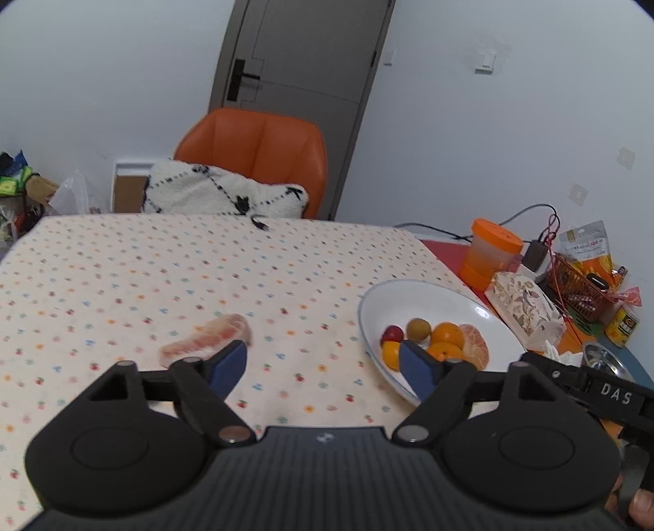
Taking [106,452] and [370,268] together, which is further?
[370,268]

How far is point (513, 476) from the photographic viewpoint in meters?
0.04

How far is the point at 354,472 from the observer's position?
48mm

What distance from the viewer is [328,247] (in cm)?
46.8

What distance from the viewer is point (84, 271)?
272 mm

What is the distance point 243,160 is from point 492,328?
0.82m

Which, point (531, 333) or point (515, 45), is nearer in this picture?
point (531, 333)

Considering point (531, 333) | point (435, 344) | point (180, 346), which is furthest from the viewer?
point (531, 333)

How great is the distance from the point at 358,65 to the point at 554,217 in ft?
4.72

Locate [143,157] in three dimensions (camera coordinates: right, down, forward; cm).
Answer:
(-95.3, -60.8, 130.9)

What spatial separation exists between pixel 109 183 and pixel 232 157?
99.4 centimetres

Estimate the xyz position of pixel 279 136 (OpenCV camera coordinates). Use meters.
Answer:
(-0.137, -0.415, 0.851)

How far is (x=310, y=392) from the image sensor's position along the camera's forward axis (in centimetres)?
23.4

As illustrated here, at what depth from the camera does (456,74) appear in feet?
3.20

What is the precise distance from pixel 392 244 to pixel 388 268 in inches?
4.01

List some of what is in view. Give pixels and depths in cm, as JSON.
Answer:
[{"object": "peeled citrus segment", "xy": [204, 343], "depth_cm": 22.5}, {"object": "plate", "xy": [413, 288], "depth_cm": 35.3}, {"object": "orange chair", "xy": [254, 159], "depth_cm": 87.5}]

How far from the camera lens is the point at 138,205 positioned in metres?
1.34

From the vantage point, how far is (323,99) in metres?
1.50
